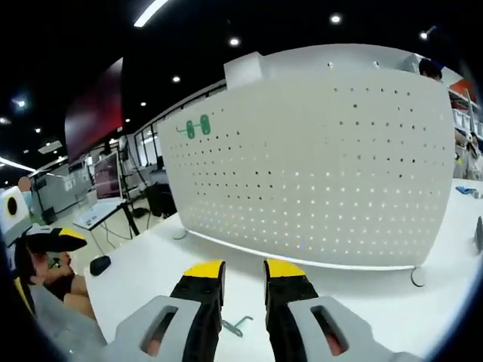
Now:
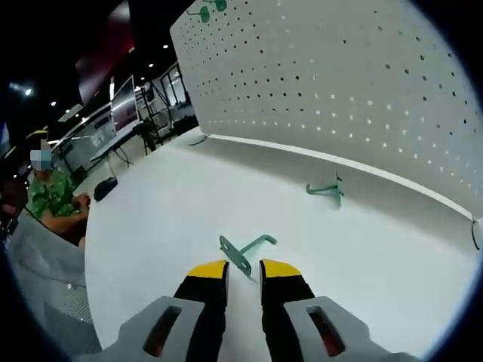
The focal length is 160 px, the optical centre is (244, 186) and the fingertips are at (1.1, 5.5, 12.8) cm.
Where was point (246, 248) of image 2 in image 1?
[237, 324]
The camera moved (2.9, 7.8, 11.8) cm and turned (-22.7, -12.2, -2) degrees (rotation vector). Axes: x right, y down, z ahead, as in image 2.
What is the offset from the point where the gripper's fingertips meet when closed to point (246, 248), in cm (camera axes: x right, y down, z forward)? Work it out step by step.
In image 1: (237, 324)
Lens distortion: too large to triangulate
Depth by eye ≈ 14.3 cm
Right of the camera ≈ 0.2 cm
Down from the camera ≈ 5.8 cm
Offset = (right, down, depth) - fingertips = (0.2, 5.8, 14.3) - (1.1, 5.5, 12.8) = (-0.9, 0.3, 1.5) cm
Is that point where the fingertips would close? no
